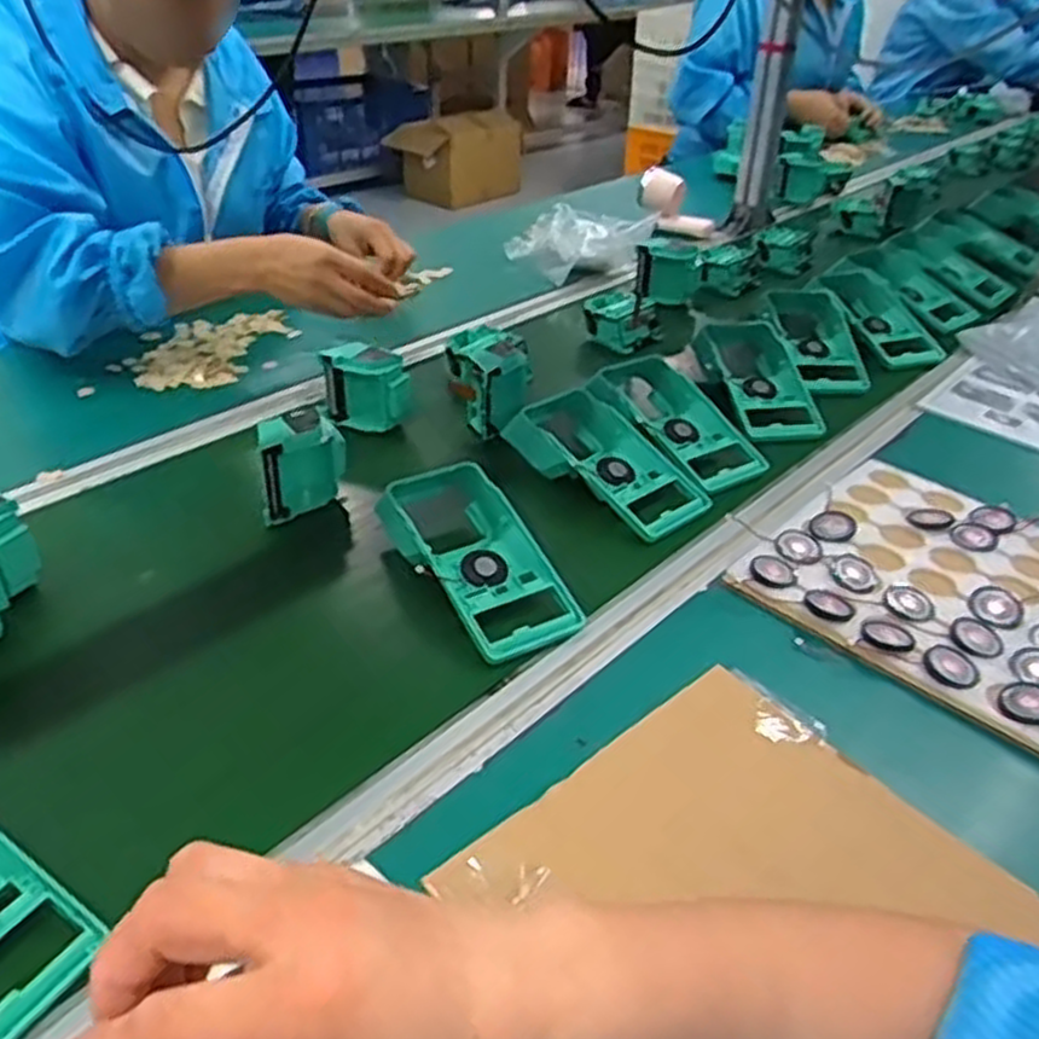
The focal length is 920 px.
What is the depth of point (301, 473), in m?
0.728
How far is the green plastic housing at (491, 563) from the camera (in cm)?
67.1
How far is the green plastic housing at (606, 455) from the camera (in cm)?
79.6
